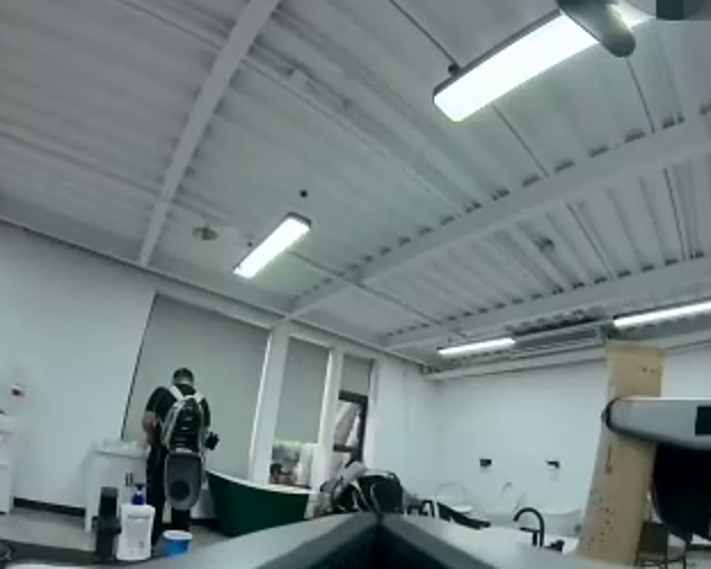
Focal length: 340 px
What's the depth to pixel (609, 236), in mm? 2546 millimetres
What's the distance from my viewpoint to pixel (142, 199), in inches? 113.5 inches
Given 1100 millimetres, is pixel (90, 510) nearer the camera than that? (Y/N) N
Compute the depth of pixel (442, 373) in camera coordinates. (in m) 5.230 metres
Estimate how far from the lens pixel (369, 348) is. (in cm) 539.7 centimetres
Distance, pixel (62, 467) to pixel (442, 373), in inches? 202.2 inches
